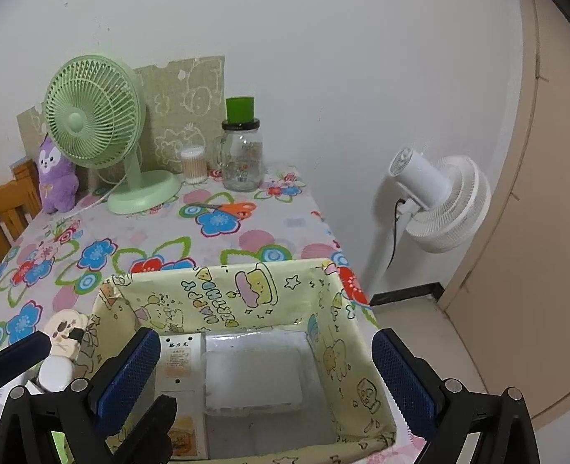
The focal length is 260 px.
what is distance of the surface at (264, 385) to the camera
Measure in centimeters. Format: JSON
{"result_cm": 17.3}
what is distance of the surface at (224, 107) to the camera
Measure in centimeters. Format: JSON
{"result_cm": 53.6}
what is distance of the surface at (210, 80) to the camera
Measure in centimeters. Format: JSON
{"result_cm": 49.0}
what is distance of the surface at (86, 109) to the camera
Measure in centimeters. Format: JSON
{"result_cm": 27.2}
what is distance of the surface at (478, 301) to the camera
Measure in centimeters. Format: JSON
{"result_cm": 91.6}
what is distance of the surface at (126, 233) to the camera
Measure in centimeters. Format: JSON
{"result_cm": 38.8}
